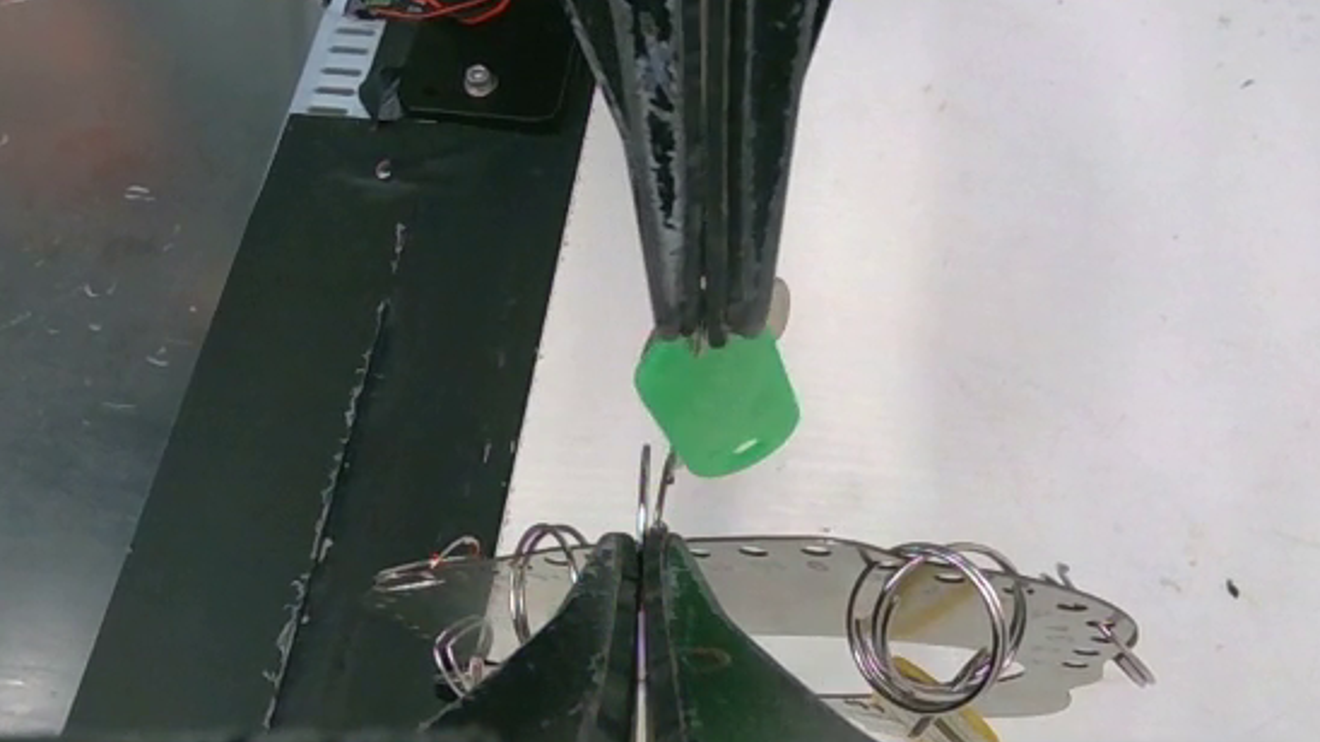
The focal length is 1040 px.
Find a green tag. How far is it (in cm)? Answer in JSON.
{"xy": [716, 391], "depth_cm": 13.9}
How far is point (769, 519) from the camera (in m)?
0.36
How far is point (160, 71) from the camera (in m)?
0.45
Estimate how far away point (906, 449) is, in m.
0.37
